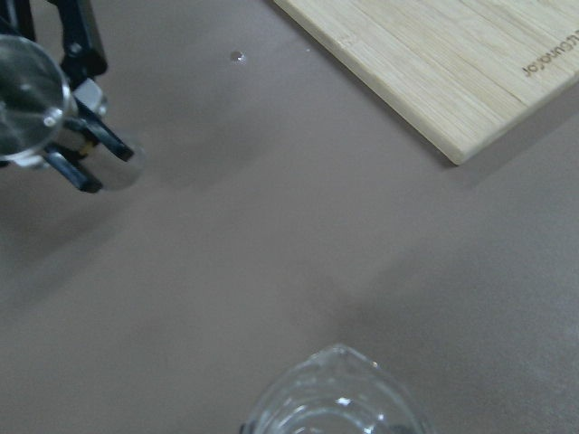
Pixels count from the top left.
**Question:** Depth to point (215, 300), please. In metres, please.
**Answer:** About 0.292 metres.

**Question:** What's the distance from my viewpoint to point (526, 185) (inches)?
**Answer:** About 11.6 inches.

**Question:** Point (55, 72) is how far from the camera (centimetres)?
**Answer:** About 16.1 centimetres.

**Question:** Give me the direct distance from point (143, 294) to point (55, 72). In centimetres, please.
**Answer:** About 18.1 centimetres.

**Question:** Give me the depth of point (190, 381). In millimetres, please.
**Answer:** About 271 millimetres.

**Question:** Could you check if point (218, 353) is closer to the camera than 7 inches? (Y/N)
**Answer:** N.

